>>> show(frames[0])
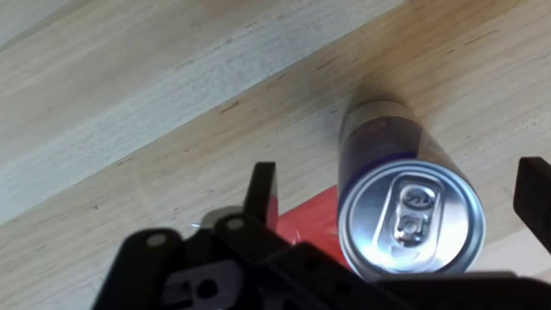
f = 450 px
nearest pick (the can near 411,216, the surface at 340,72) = can near 411,216
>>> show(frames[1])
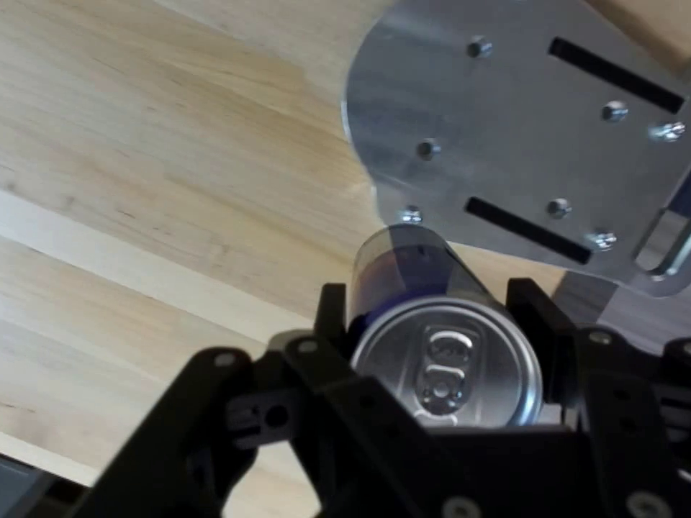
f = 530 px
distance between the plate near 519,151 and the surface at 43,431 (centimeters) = 44
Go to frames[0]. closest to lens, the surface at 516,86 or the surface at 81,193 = surface at 516,86
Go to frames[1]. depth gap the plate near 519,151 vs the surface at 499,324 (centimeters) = 22
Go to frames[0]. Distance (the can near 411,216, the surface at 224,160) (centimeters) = 17
